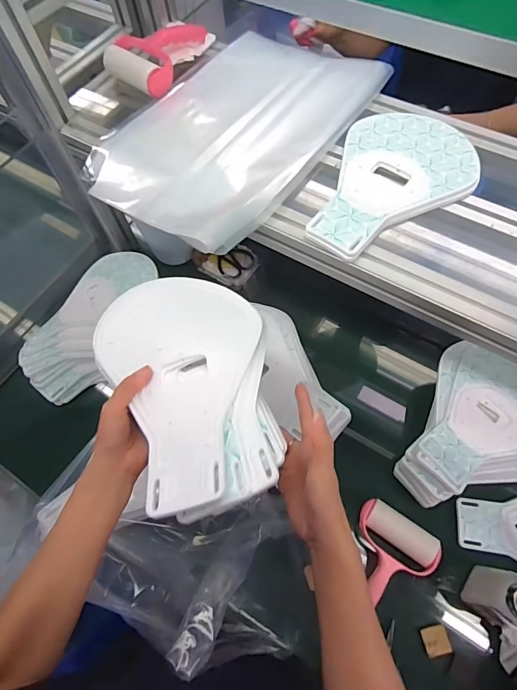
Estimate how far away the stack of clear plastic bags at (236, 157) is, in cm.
59.2
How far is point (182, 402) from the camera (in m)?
0.38
